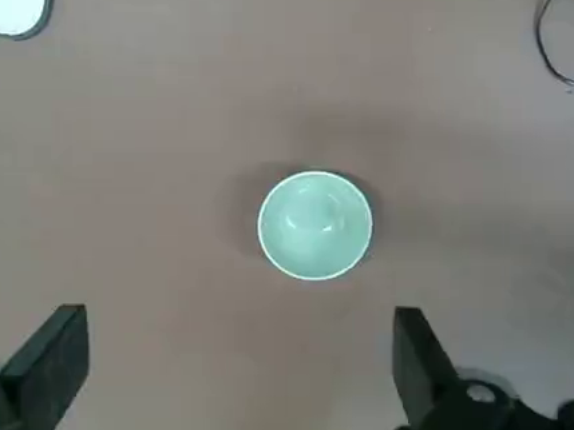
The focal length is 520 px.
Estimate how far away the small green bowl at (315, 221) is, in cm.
56.1
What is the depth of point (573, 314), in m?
0.62
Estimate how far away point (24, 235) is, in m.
0.61
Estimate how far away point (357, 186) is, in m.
0.60
